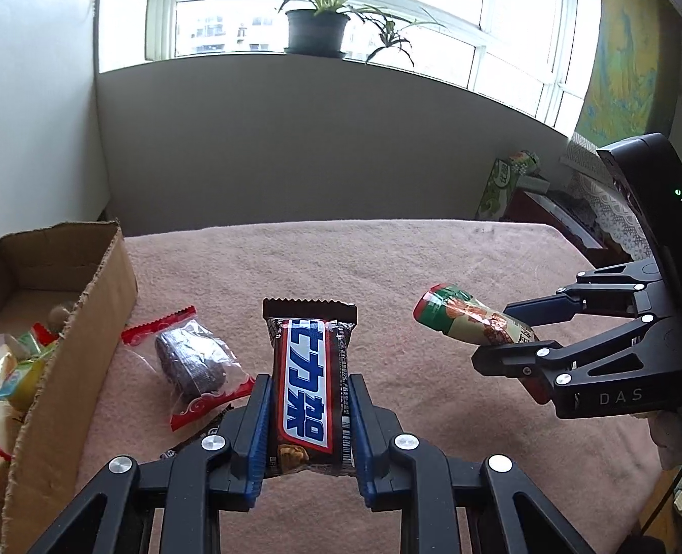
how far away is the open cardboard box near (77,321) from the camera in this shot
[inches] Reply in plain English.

Depth: 4.6 inches.

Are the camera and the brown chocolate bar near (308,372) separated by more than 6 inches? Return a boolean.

False

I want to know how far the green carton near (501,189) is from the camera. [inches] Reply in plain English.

35.4 inches.

